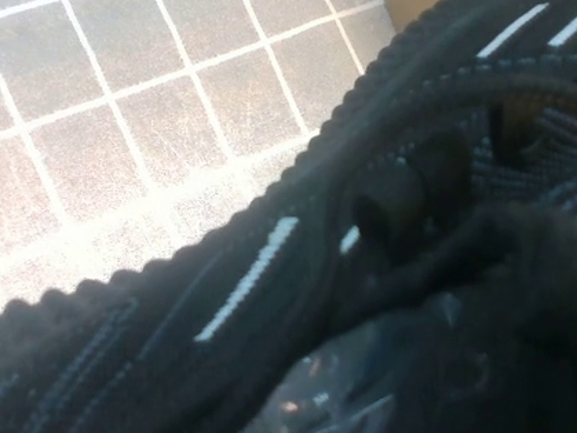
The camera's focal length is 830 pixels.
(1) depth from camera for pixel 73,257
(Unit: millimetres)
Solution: roughly 345 millimeters
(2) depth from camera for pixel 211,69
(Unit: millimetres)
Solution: roughly 380 millimeters
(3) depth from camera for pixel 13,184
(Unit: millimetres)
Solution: roughly 342 millimeters
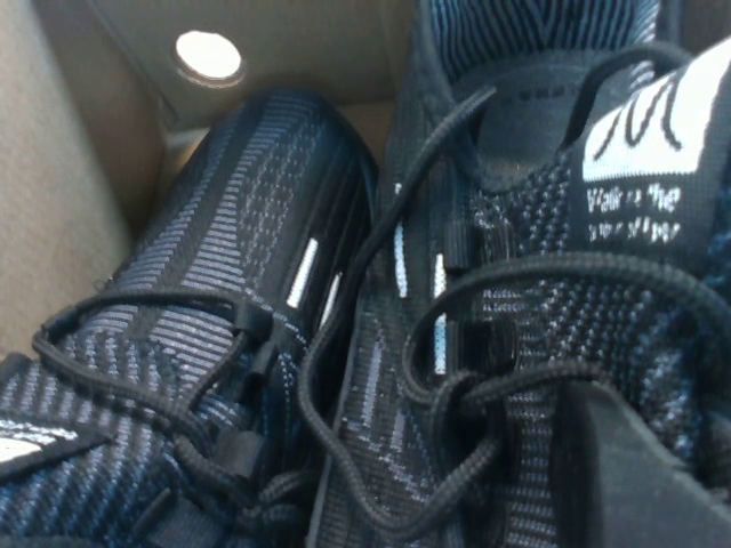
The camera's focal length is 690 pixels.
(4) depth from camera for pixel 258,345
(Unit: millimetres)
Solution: roughly 175 millimeters
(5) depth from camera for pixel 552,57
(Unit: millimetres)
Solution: roughly 150 millimeters
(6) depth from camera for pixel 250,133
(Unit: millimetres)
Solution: roughly 227 millimeters
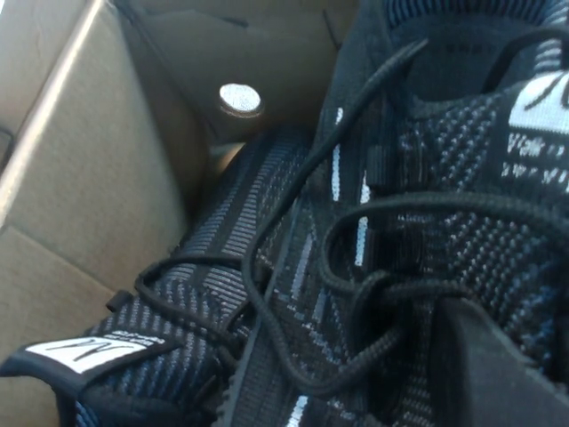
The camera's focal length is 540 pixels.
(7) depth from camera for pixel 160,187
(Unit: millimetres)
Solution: roughly 286 millimeters
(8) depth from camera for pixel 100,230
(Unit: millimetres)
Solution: roughly 246 millimeters
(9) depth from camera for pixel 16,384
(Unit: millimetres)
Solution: roughly 202 millimeters
